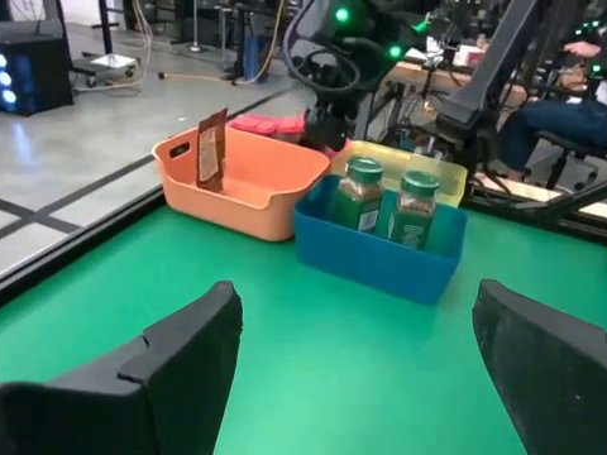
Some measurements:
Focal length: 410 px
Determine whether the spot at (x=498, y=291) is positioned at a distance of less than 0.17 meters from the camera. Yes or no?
Yes
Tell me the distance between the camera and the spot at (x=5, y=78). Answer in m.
3.092
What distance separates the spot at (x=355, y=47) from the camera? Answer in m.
0.479
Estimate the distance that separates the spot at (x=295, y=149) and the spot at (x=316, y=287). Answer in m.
0.221
